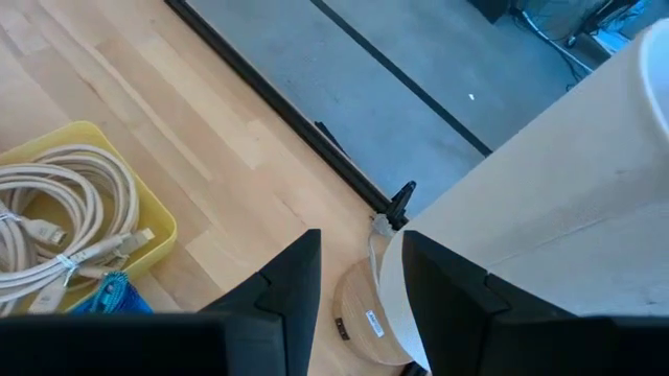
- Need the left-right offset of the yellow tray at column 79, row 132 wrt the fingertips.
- left by 31.3 cm
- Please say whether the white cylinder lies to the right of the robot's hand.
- yes
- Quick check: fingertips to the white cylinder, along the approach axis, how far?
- 2.9 cm
